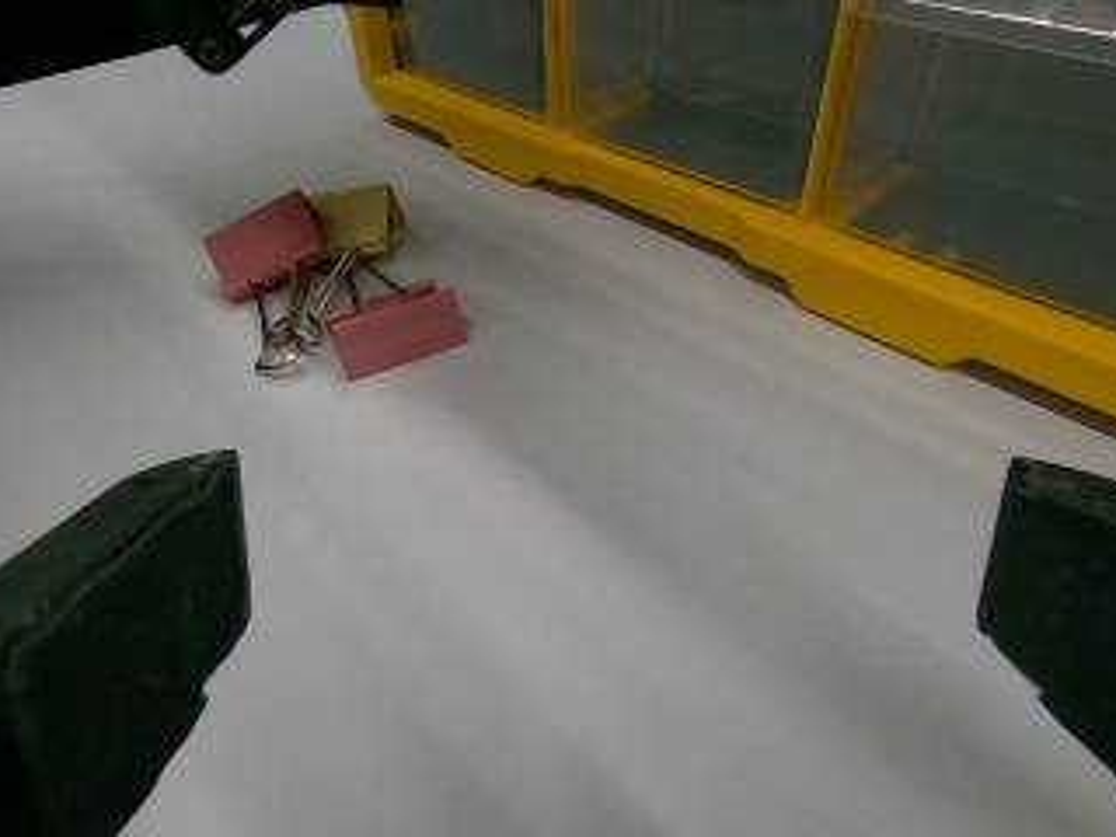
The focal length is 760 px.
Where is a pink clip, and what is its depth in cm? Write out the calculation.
Pixel: (266, 242)
Endpoints: (220, 271), (318, 217)
Size in the image = √((318 − 220)² + (271 − 217)²) = 112 px
Physical size ≈ 4.1 cm
Depth = focal length × physical size ÷ size in the image = 760 × 4.1 ÷ 112 = 27.8 cm
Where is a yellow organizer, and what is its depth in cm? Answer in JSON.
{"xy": [985, 165], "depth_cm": 20.7}
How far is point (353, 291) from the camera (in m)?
0.278
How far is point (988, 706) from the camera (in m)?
0.156
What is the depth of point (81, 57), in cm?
54.7
